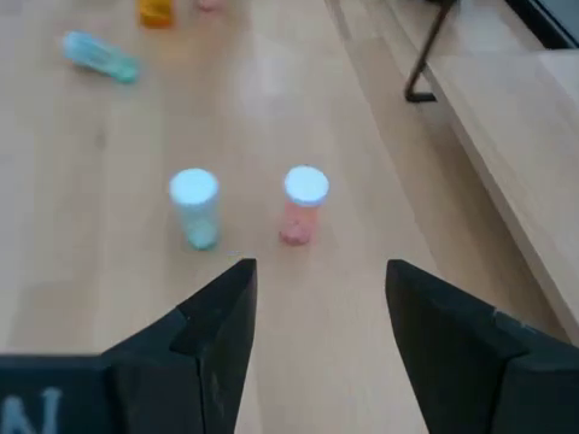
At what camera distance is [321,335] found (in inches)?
9.81

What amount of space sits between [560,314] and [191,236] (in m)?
0.233

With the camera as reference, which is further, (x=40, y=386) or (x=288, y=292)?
(x=288, y=292)

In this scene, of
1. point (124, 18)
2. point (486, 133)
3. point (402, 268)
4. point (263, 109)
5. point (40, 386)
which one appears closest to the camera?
point (40, 386)

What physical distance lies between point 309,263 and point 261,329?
5.8 centimetres

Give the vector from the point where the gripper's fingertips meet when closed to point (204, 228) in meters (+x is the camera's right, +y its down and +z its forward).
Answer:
(-0.063, -0.011, 0.138)

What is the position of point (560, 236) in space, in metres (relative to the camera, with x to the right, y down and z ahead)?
(0.176, 0.013, 0.254)

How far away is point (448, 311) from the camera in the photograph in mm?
76

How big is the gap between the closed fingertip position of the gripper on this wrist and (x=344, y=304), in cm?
16.0

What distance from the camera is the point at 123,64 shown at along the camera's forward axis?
1.162ft

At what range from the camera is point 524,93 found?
1.081 feet

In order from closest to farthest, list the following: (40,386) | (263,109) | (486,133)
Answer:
(40,386) → (486,133) → (263,109)

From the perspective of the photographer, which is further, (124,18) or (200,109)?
(124,18)

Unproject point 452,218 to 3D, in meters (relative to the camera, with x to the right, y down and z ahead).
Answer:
(0.128, 0.001, 0.308)

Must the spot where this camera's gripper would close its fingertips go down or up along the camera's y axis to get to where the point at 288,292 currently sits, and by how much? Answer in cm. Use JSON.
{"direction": "down", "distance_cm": 3.2}

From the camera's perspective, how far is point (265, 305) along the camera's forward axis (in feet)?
0.841

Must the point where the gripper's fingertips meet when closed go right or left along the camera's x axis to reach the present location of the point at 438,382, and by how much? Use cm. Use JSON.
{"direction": "right", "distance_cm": 2.1}

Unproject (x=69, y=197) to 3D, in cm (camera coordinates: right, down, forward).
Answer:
(-16.3, -1.5, 28.5)

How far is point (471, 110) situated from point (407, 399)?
22.2 centimetres

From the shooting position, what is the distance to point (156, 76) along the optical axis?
1.194 ft

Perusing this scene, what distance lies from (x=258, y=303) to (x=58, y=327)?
12.3cm

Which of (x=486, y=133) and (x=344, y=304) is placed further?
(x=486, y=133)

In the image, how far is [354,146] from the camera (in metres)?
0.340

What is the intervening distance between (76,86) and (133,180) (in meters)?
0.125

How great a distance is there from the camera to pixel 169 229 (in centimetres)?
27.9

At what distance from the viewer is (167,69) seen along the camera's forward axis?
37.1 centimetres

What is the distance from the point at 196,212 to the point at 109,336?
0.094 meters
